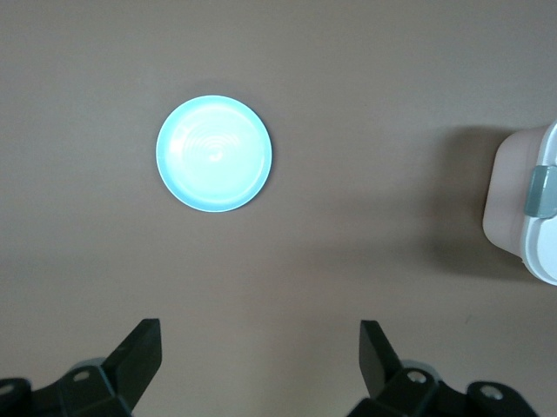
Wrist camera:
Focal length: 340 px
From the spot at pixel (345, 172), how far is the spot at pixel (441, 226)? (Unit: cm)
19.3
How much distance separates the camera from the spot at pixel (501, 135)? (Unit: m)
0.558
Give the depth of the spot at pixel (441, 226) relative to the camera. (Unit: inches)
22.8
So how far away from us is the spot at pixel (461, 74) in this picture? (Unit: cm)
54.5
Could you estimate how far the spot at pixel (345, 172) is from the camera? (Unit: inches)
22.2
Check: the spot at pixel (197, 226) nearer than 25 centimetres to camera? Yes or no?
No.
